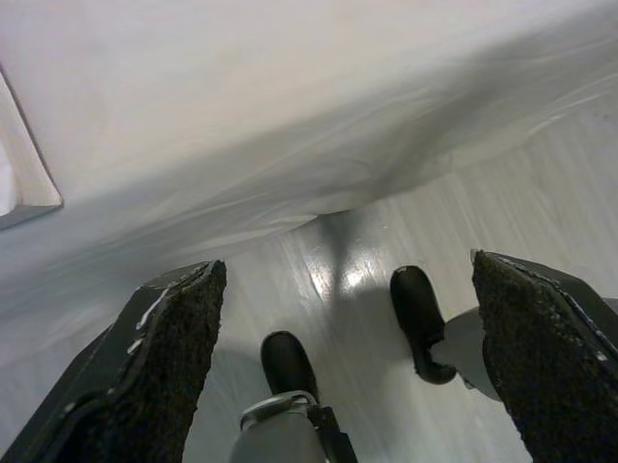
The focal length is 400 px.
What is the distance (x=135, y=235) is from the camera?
234mm

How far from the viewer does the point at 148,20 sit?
0.642 feet

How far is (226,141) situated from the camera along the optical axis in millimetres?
208

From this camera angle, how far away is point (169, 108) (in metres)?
0.20

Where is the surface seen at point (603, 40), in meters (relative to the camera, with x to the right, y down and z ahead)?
(0.222, -0.146, 0.294)

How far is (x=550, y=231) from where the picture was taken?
0.67m

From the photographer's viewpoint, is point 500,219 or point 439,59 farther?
point 500,219

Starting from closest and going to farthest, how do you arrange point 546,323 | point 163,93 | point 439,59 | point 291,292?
1. point 546,323
2. point 163,93
3. point 439,59
4. point 291,292

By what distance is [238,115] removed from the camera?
0.20 m

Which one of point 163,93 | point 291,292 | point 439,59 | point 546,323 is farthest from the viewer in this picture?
point 291,292

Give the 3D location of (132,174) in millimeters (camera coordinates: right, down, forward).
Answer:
(-90, -29, 197)

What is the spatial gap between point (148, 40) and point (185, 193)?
80 mm

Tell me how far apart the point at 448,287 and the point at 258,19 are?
1.862 ft

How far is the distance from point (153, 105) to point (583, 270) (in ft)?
2.50

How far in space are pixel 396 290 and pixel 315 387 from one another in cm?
20.8

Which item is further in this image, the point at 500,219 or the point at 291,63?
the point at 500,219

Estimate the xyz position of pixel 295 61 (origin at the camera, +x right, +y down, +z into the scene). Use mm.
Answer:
(-8, -91, 208)

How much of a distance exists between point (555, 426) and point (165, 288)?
78 mm

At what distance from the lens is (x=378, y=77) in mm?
222

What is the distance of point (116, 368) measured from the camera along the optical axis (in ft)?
0.20

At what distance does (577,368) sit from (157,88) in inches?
7.99

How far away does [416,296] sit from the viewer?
656mm

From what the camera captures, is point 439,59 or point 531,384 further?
point 439,59
